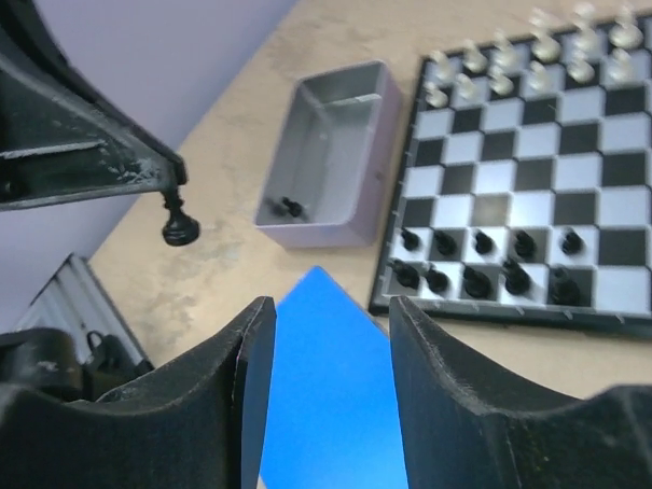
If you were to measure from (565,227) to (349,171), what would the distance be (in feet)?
0.739

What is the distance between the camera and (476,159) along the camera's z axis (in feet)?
1.341

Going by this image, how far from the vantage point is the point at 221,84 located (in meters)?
0.711

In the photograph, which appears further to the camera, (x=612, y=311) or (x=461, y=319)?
(x=461, y=319)

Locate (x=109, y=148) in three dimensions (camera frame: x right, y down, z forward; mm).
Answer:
(-99, -44, 217)

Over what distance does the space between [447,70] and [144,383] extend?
45.7 cm

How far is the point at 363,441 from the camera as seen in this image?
13.93 inches

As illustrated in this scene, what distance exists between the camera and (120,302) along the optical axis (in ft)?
1.969

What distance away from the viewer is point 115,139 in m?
0.215

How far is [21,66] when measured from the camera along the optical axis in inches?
7.71

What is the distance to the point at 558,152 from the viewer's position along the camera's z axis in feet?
1.222

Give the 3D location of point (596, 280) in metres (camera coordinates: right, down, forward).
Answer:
(0.188, 0.025, 0.318)

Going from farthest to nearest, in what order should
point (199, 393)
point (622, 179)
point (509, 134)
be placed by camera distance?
point (509, 134) → point (622, 179) → point (199, 393)

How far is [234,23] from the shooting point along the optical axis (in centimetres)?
68.2

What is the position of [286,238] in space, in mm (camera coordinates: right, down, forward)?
(-39, -6, 465)

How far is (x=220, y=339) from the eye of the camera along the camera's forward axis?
10.5 centimetres

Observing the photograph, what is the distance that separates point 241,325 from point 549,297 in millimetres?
279

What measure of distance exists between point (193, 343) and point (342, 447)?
21.9 centimetres

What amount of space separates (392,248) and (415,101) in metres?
0.163

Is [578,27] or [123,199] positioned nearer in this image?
[578,27]

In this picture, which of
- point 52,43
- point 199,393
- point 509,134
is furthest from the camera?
point 509,134

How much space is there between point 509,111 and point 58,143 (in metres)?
0.354
